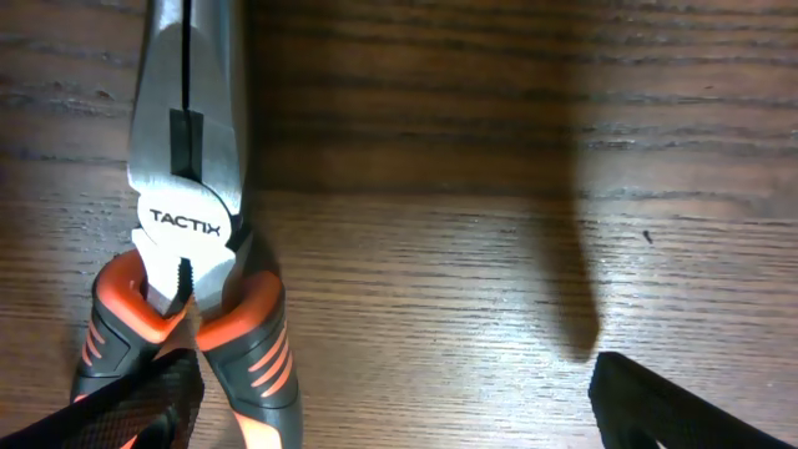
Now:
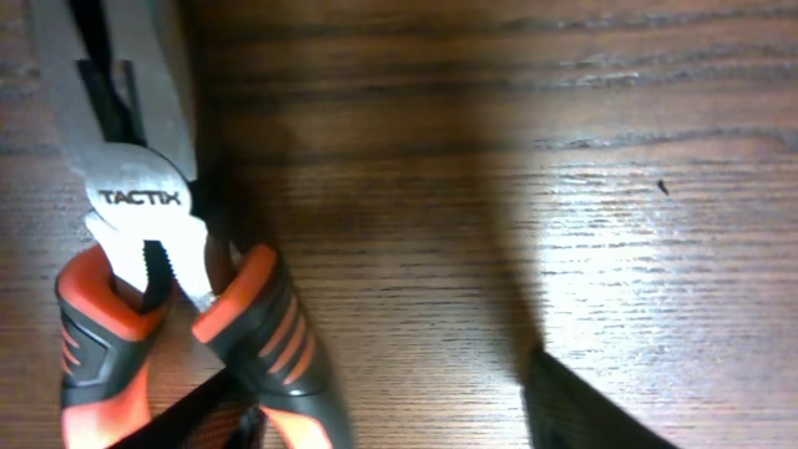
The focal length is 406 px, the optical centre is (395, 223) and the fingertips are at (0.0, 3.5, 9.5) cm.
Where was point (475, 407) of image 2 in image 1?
[465, 416]
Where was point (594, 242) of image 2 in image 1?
[584, 279]
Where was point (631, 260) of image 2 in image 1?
[615, 296]
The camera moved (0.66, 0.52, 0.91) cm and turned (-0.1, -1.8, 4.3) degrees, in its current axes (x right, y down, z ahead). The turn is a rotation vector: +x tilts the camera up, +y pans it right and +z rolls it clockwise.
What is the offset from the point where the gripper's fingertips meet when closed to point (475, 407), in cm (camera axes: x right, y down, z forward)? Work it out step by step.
Match in image 1: (465, 416)
Lens distortion: small
Without the rotation = (465, 416) rotated by (0.1, 1.8, -4.3) degrees = (493, 410)
Parallax in x = 493 − 475 = 18 px
Pixels from centre = 493 − 395 = 98 px
Depth = (focal length × move right − pixels from centre × move ahead) ÷ parallax = (406 × 0.66 − 98 × 0.91) ÷ 18 = (267.96 − 89.18) ÷ 18 = 178.78 ÷ 18 = 9.9 cm
Right of the camera = (x − centre x) × depth ÷ focal length = (475 − 395) × 9.9 ÷ 406 = 2.0 cm
Down from the camera = (y − centre y) × depth ÷ focal length = (407 − 223) × 9.9 ÷ 406 = 4.5 cm
Offset = (right, down, depth) − fingertips = (2.0, 4.5, 9.9) − (0.0, 3.5, 9.5) = (2.0, 1.0, 0.4) cm
Between the fingers? maybe
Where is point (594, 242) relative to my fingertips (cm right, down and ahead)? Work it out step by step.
Match in image 1: (584, 279)
Lens distortion: small
Without the rotation = (584, 279) rotated by (0.1, 1.8, -4.3) degrees = (603, 264)
Parallax in y = 264 − 242 = 22 px
Pixels from centre = 264 − 223 = 41 px
Depth = (focal length × move down − pixels from centre × move ahead) ÷ parallax = (406 × 0.52 − 41 × 0.91) ÷ 22 = (211.12 − 37.31) ÷ 22 = 173.81 ÷ 22 = 7.9 cm
Right of the camera = (x − centre x) × depth ÷ focal length = (594 − 395) × 7.9 ÷ 406 = 3.9 cm
Down from the camera = (y − centre y) × depth ÷ focal length = (242 − 223) × 7.9 ÷ 406 = 0.4 cm
Offset = (right, down, depth) − fingertips = (3.9, 0.4, 7.9) − (0.0, 3.5, 9.5) = (3.9, -3.1, -1.6) cm
Between the fingers? no
